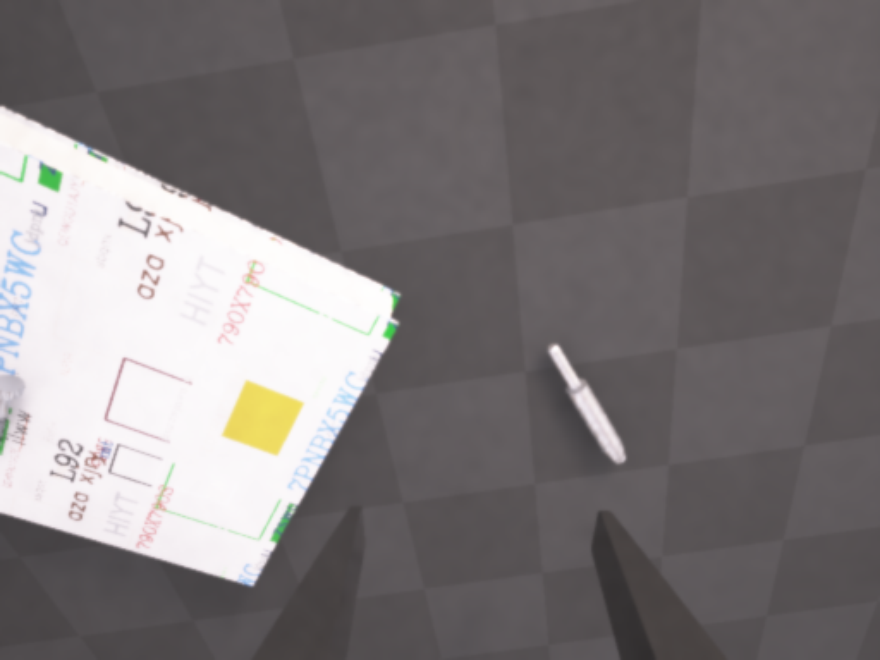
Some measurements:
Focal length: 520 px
Operator: How far must the fingertips go to be at the book?
Robot: 3.9 in
Operator: Say whether the plug is less than 5 in from the pincer tips. True or false?
Robot: true
Operator: does the gripper need to shift right to line up with the surface at (x=145, y=129)
True or false?
Robot: false
Operator: Say whether the surface at (x=873, y=6) is less than 3 in from the pincer tips. True or false?
Robot: false
Operator: displacement to the surface at (x=179, y=164), fingertip origin, gripper axes
Robot: left 3.2 in, up 3.7 in and forward 1.3 in
Operator: After going 0.7 in forward, am I still short of the surface at (x=145, y=129)? True or false?
Robot: true
